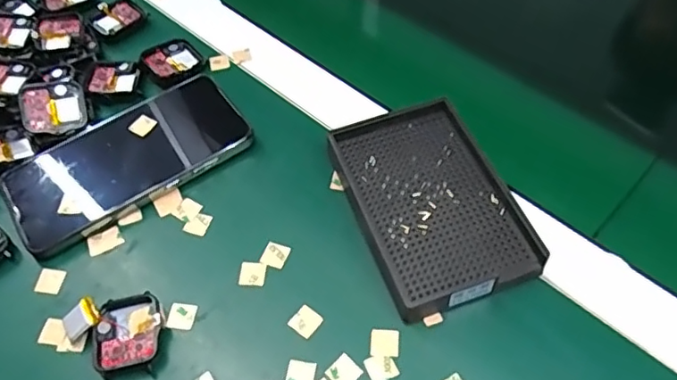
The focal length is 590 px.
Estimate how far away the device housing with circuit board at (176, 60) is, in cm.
46.4
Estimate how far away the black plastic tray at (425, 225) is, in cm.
37.5
